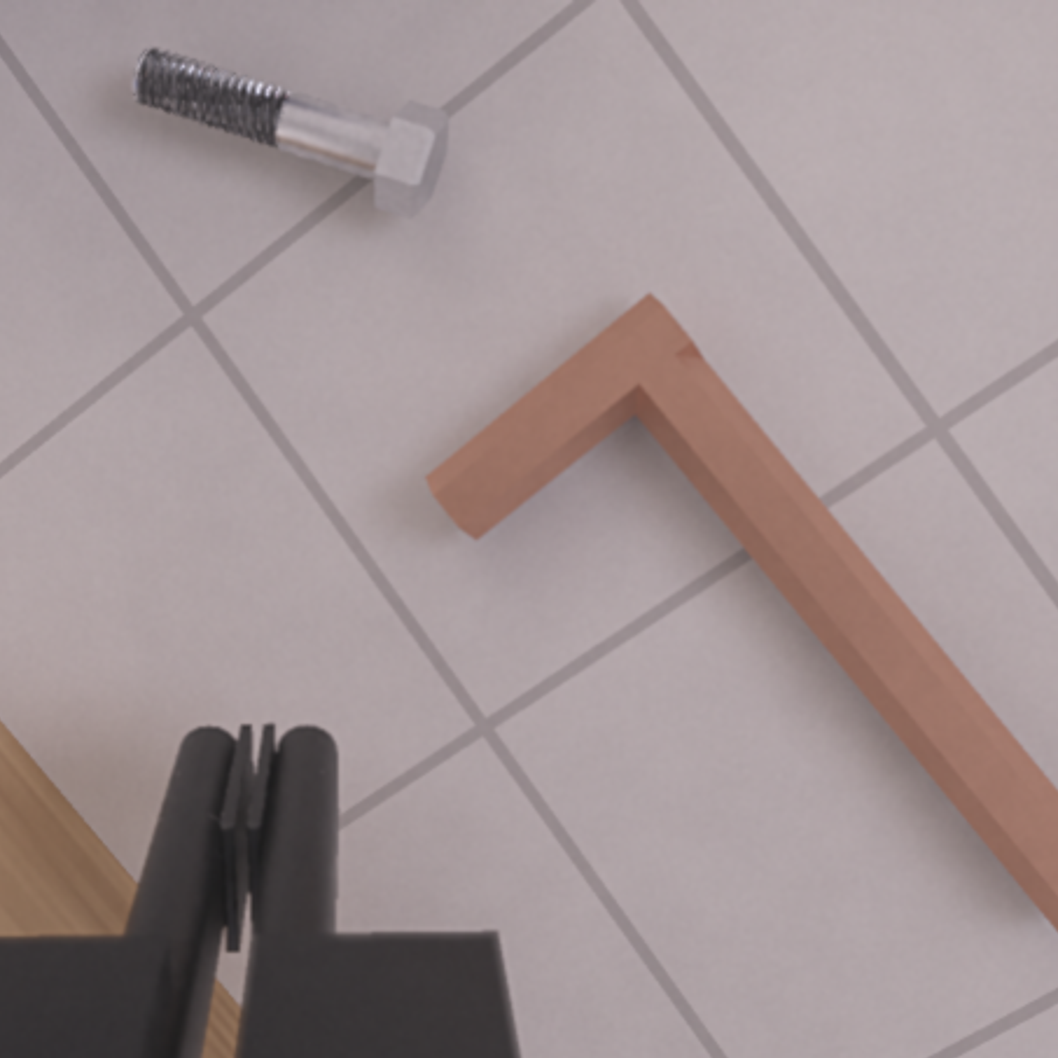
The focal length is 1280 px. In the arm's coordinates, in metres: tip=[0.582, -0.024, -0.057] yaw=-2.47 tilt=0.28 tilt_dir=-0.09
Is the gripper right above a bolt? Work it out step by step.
Bolt: at (304, 124)
Spot straight below the gripper: (304, 734)
Error right in the picture ≈ 0.003 m
Error up in the picture ≈ 0.063 m
Picture right, in the arm's axes = (cos(yaw), sin(yaw)) = (cos(-2.47), sin(-2.47)) = (-0.783, -0.622)
Picture up, in the arm's axes = (-sin(yaw), cos(yaw)) = (0.622, -0.783)
Move = error right * picture right + error up * picture up = 0.003 * (-0.783, -0.622) + 0.063 * (0.622, -0.783) = (0.037, -0.051) m
Goal = tip + move = (0.582, -0.024) + (0.037, -0.051) = (0.619, -0.075) m
Length of the move = sqrt(0.037^2 + (-0.051)^2) = 0.063 m
Lined up (within 0.02 m)? 0.063 >= 0.02, so no
